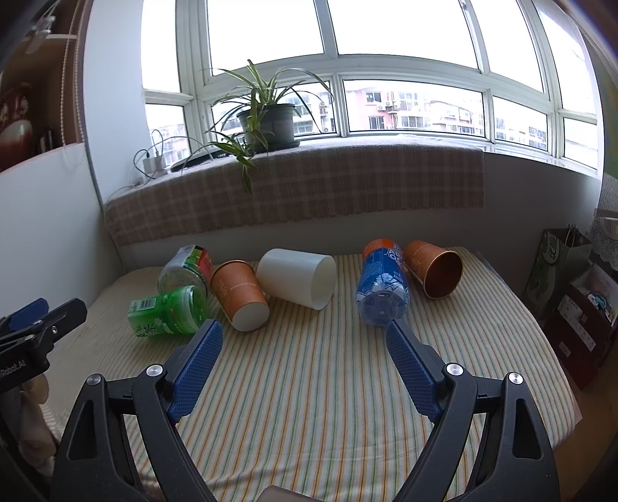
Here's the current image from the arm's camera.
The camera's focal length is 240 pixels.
How far does the camera sit from the orange paper cup at (240,295) (millimeters)? 277 mm
Tell me the distance from the viewpoint to the white cup at (296,277). In millimeters, please. 295 mm
For this image, determine the depth of the spot at pixel (169,99). In millimeters, please. 741 mm
Let me know the depth of the blue bottle at (382,286). In millimeters, please. 248 mm
Depth reading at the green tea bottle at (168,311) (millimeters)? 265 mm
